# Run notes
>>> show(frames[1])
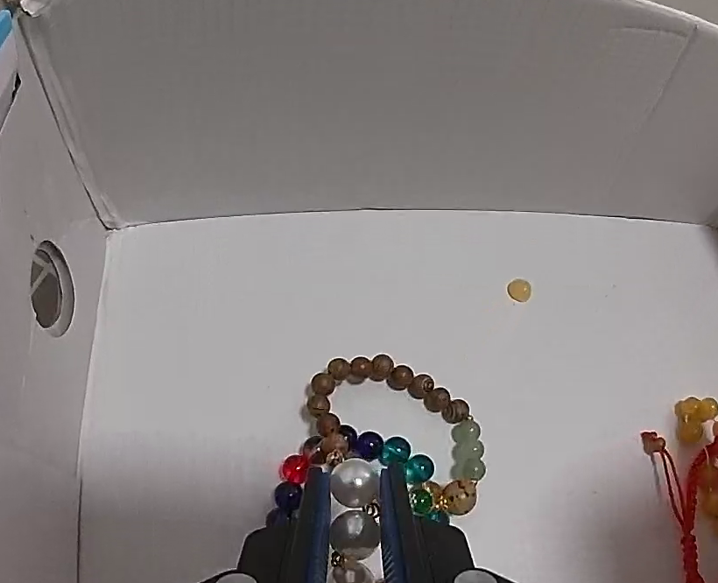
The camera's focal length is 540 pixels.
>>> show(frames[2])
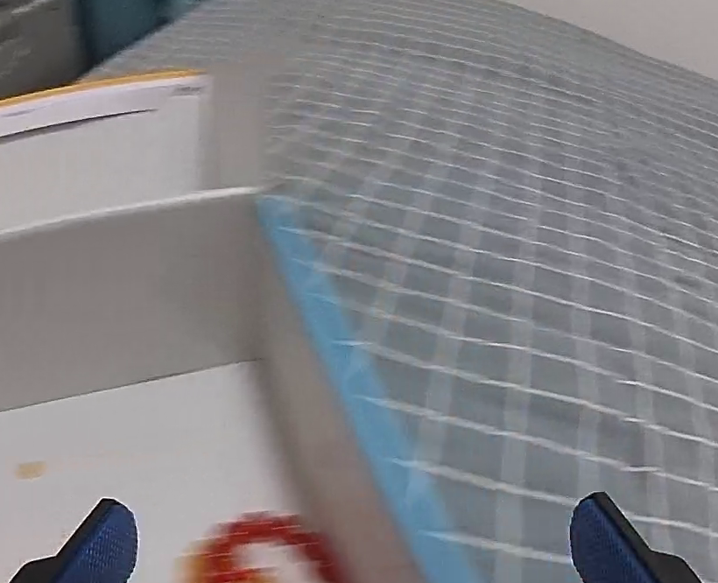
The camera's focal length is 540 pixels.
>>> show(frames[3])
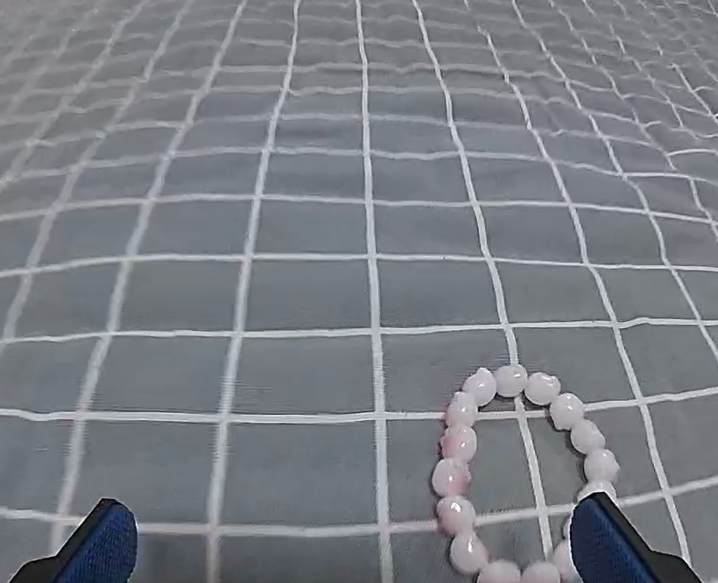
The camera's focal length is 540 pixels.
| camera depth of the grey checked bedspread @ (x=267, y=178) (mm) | 248 |
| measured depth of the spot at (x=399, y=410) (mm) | 171 |
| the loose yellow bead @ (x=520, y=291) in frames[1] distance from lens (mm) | 223 |
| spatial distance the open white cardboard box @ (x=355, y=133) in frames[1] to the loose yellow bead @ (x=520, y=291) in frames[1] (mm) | 94 |
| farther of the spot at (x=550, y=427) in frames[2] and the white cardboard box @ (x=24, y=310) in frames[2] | spot at (x=550, y=427) in frames[2] |
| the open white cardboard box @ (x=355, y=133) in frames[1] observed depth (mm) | 201 |
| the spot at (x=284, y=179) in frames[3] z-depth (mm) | 249 |
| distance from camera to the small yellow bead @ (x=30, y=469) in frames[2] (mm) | 240 |
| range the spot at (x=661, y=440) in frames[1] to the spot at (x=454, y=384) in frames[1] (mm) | 91 |
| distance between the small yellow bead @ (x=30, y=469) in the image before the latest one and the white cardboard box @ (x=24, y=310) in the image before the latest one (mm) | 88 |
